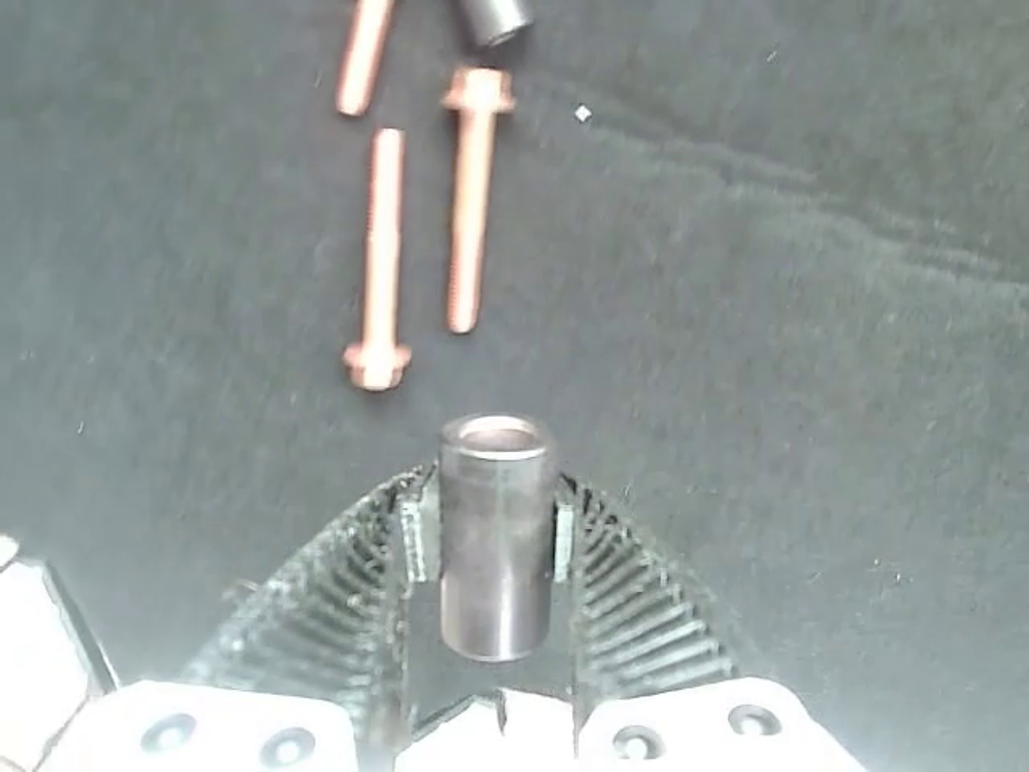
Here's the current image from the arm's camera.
**Looking at the dark sleeve, how wide is it? I need it in cm.**
2 cm

**What's the span of the dark sleeve along its longest direction? I need it in cm.**
4 cm

